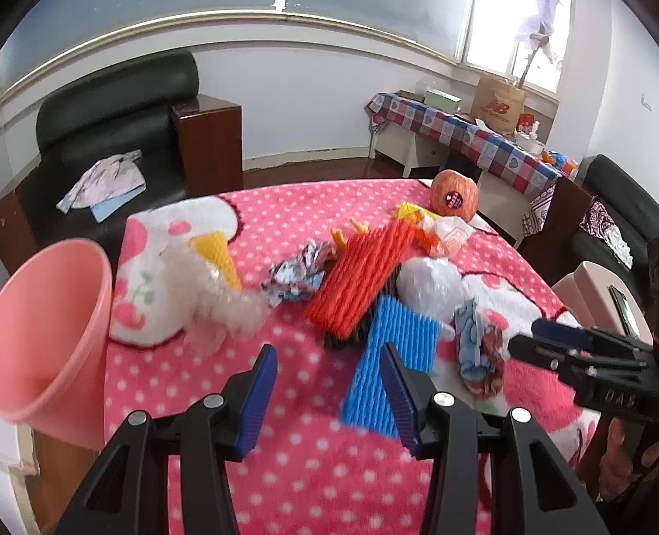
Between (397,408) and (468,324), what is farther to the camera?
(468,324)

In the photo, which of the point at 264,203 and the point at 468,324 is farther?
the point at 264,203

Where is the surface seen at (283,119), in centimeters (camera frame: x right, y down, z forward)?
(-27.0, -88.6, 141.8)

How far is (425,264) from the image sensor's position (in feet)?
0.670

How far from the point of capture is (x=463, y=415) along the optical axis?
2.53 inches

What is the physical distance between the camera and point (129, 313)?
0.187 metres

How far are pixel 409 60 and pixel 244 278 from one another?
6.615 feet

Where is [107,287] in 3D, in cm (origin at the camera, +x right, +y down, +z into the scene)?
(-19.3, 1.4, 17.5)

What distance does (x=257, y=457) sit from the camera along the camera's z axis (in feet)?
0.442

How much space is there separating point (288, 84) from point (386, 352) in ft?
5.275

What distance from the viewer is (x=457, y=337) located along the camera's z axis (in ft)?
0.693

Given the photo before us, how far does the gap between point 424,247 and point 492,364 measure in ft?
0.535

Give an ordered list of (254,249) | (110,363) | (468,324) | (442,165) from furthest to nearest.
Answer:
(442,165) > (254,249) > (468,324) > (110,363)

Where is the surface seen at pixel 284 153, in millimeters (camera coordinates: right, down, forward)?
(-283, -719, 1578)

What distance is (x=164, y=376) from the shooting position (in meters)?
0.162

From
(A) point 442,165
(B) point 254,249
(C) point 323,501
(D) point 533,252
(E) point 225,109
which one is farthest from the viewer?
(A) point 442,165

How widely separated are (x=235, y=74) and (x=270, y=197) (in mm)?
1247

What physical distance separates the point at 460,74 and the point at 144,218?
2454 millimetres

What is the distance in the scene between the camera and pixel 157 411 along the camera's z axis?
0.140 m

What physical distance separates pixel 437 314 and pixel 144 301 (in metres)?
0.255

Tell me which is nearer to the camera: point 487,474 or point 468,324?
point 487,474

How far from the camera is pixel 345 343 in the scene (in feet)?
0.644

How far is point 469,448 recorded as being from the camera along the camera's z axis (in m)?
0.051
